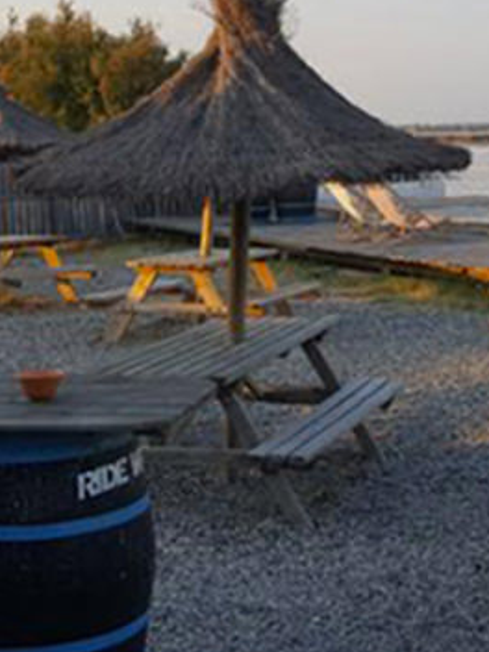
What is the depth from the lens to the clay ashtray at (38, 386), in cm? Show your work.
Opposite edges: (18, 379), (64, 379)
True span across the line of sight: about 12.1 cm
Span in pixels = 64 - 18 = 46 px
Focal length: about 1300 px
Depth = focal length * true span / span in pixels = 1300 * 12.1 / 46 = 342.0 cm
